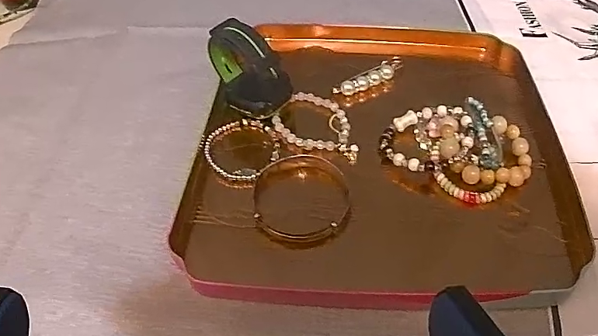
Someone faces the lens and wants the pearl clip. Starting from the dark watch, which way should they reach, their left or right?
left
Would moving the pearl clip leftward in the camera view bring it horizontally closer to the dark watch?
yes
